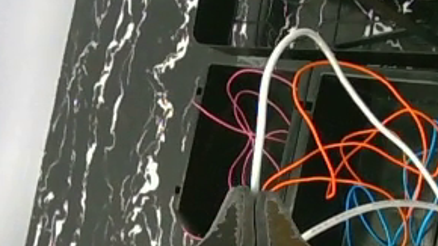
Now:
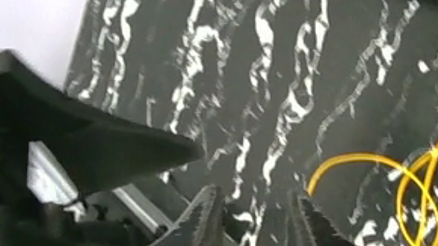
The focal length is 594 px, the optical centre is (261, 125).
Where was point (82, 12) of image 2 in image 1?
out of view
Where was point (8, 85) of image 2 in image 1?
moved
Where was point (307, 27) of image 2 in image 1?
out of view
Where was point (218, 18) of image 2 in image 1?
out of view
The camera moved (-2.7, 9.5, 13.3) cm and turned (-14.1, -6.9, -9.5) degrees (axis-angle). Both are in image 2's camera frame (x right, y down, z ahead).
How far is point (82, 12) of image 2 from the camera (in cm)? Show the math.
Match in image 1: out of view, so can't triangulate
Depth by eye ≈ 73.7 cm
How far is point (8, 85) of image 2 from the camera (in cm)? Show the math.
Match in image 1: it moved, so can't triangulate
Depth by eye ≈ 28.5 cm
